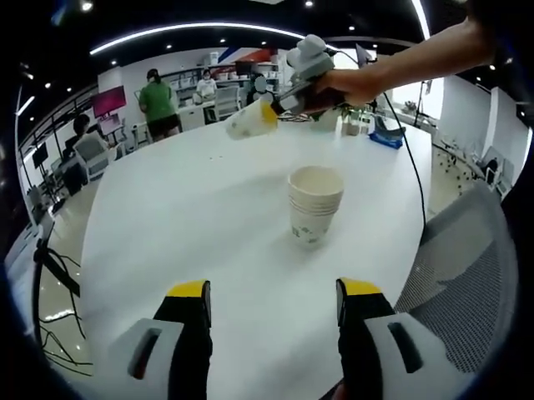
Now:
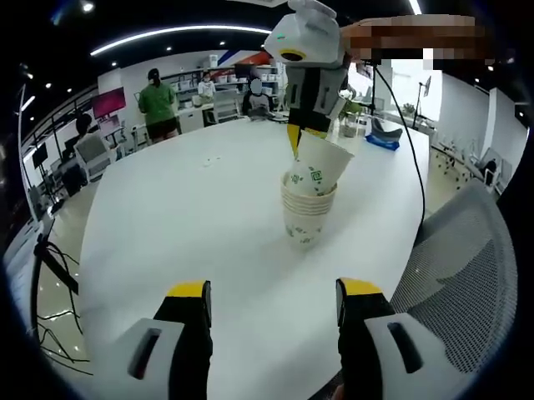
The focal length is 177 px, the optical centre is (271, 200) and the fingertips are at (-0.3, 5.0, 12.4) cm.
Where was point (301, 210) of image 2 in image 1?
[309, 210]
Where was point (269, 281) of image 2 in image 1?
[274, 281]
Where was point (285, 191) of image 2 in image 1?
[292, 190]
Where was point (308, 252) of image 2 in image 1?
[314, 252]
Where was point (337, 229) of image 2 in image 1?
[343, 229]
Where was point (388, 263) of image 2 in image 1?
[393, 264]
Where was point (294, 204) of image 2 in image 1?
[301, 204]
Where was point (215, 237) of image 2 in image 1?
[219, 238]
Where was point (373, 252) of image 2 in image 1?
[378, 252]
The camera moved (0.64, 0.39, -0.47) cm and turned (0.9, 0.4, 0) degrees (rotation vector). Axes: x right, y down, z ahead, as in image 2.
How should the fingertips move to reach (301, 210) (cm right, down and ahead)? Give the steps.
Match in image 1: (309, 210)
Lens distortion: small
Without the rotation = (309, 210) rotated by (-0.9, -0.4, 0) degrees = (308, 213)
Disparity in x = 308 - 301 = 7 px, too small to triangulate
Depth by eye ≈ 22.1 cm
Right of the camera ≈ 3.9 cm
Down from the camera ≈ 1.2 cm
Offset = (right, down, depth) - fingertips = (3.9, 1.2, 22.1) - (-0.3, 5.0, 12.4) = (4.2, -3.8, 9.7) cm
Between the fingers? no
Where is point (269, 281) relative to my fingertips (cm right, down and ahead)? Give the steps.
Match in image 1: (274, 281)
Lens distortion: small
Without the rotation = (274, 281) rotated by (-0.9, -0.4, 0) degrees = (273, 284)
Disparity in x = 273 - 269 = 4 px, too small to triangulate
Depth by eye ≈ 23.1 cm
Right of the camera ≈ -0.3 cm
Down from the camera ≈ 11.3 cm
Offset = (right, down, depth) - fingertips = (-0.3, 11.3, 23.1) - (-0.3, 5.0, 12.4) = (0.0, 6.3, 10.7) cm
Between the fingers? no
